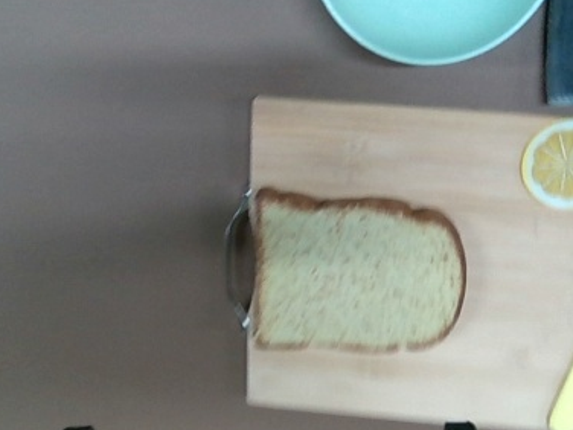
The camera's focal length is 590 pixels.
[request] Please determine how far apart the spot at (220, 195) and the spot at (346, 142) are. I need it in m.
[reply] 0.097 m
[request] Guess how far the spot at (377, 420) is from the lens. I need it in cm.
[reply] 46.1 cm
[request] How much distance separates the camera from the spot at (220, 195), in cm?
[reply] 41.7 cm
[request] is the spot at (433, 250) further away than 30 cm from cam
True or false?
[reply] true
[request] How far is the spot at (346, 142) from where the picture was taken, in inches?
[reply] 15.2 in
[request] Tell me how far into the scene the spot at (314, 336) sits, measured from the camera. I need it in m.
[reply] 0.437 m
